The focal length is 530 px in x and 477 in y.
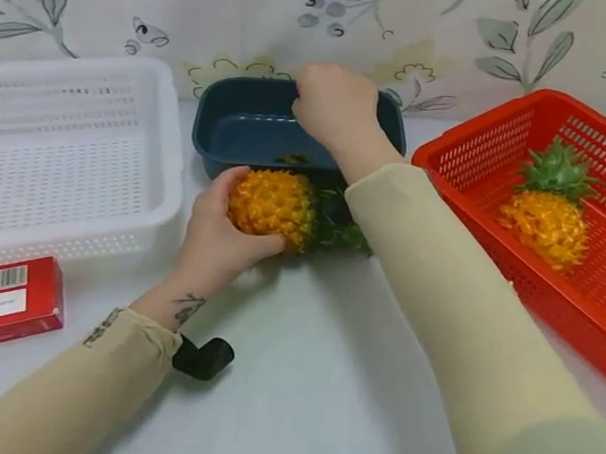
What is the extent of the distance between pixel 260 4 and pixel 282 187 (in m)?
0.230

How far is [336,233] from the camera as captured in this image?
534 millimetres

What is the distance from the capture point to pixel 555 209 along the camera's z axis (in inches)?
20.25

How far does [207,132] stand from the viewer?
68.0 centimetres

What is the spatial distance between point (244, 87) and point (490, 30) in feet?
1.062

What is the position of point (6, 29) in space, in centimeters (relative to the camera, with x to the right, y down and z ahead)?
(-35.0, -25.9, 62.5)

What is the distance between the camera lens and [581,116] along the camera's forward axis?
23.93 inches

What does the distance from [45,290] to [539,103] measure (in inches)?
22.75

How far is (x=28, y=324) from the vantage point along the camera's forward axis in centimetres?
49.2

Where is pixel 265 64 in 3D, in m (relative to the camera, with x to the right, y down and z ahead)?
(-0.047, -0.225, 0.642)

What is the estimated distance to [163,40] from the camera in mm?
604

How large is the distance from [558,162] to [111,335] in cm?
48.7

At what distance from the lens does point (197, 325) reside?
0.521m

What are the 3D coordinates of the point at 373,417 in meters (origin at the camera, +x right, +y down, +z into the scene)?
(0.061, 0.178, 0.475)

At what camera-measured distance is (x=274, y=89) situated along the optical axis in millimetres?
690

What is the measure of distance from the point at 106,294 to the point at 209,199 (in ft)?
0.493

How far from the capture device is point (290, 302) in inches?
21.34

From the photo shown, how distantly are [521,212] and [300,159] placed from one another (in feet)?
0.821
